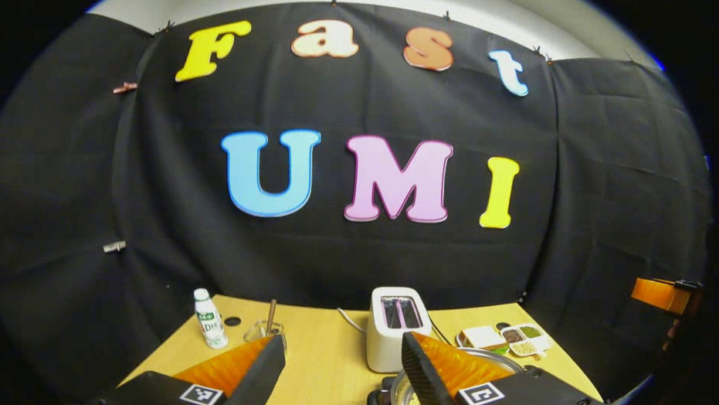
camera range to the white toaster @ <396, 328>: 46 centimetres
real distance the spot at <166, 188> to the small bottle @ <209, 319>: 59 centimetres
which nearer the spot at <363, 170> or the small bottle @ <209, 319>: the small bottle @ <209, 319>
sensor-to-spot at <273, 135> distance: 77 centimetres
